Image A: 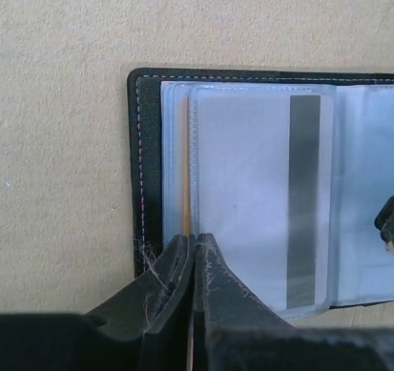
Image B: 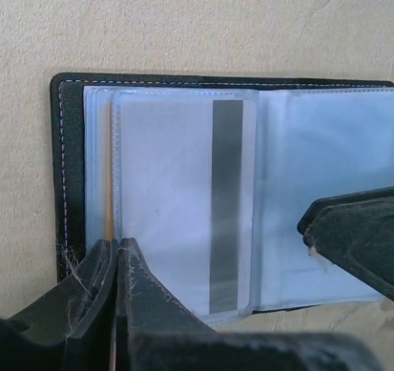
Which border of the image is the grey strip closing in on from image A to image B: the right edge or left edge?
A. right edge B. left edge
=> B.
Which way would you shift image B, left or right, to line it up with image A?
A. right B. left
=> A.
